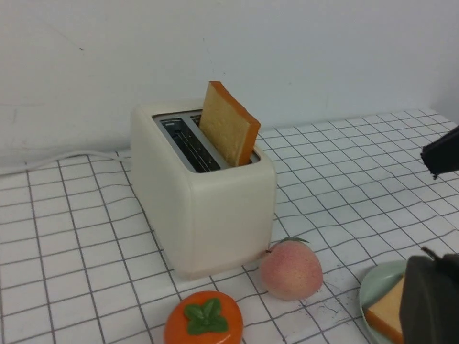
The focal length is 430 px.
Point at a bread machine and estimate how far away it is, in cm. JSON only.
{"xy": [205, 198], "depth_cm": 47.4}
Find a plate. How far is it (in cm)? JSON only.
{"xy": [382, 277], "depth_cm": 63.7}
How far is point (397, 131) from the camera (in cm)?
109.1
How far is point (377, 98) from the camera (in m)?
1.017
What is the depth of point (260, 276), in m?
0.541
